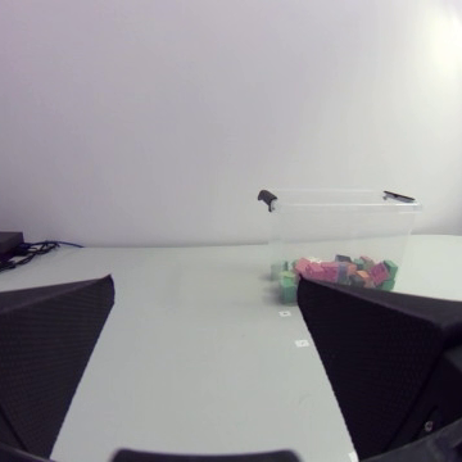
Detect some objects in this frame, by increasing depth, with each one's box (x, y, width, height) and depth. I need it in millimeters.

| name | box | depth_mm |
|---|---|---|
| clear plastic box | [258, 190, 163, 114] | 425 |
| colorful block | [368, 263, 22, 23] | 443 |
| colorful block | [280, 278, 18, 26] | 453 |

